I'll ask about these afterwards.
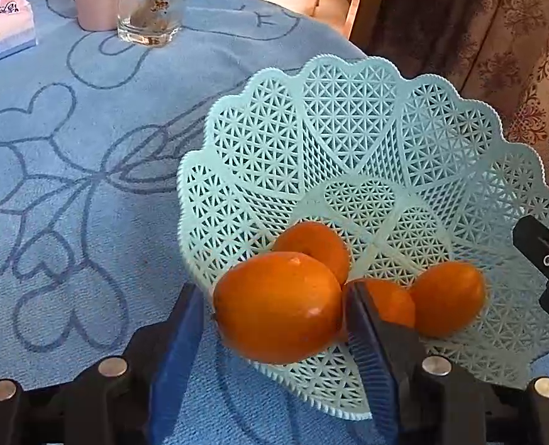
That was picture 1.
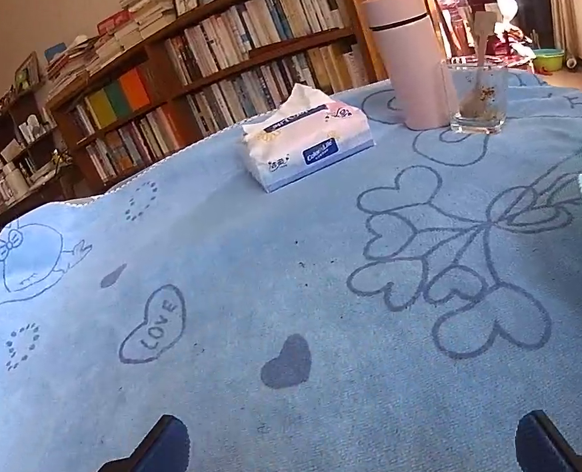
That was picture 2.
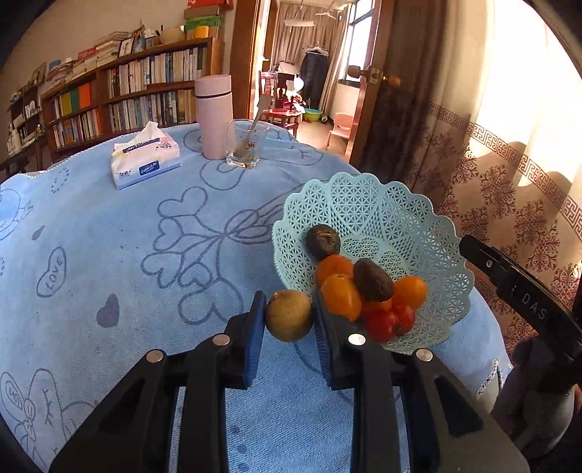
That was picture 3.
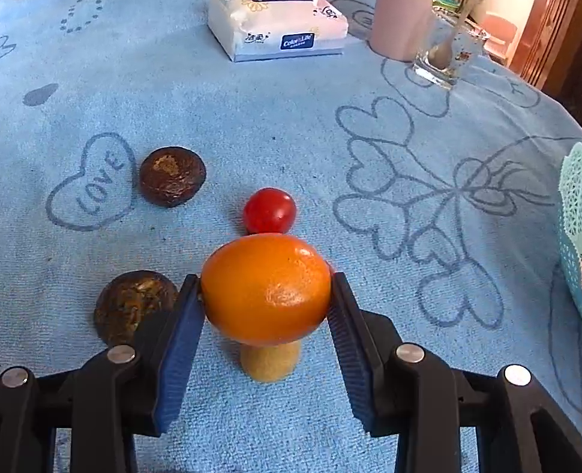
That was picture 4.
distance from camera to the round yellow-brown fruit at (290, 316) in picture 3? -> 101 mm, roughly.
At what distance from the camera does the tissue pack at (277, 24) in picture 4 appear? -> Roughly 296 mm.
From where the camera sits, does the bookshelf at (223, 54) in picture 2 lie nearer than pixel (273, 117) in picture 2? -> Nope
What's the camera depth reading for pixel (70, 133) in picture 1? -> Approximately 233 mm.
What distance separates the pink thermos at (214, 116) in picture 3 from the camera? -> Estimated at 325 mm.
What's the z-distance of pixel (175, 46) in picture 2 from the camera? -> That's 1480 mm.
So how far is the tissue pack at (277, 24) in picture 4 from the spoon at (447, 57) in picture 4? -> Just about 192 mm.
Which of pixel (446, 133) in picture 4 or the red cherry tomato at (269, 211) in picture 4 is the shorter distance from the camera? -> I'd say the red cherry tomato at (269, 211) in picture 4.
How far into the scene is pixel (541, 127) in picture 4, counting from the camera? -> I'd estimate 338 mm.
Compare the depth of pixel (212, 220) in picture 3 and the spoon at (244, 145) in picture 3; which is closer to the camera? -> That's pixel (212, 220) in picture 3.
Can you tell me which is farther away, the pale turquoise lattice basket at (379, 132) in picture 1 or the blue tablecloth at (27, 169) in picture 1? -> It would be the pale turquoise lattice basket.
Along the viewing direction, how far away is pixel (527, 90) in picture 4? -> Depth: 382 mm.
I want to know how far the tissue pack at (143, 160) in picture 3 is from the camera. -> Around 293 mm.
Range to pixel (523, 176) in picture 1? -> Somewhere near 206 mm.
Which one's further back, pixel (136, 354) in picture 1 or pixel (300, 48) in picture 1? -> Pixel (300, 48) in picture 1.
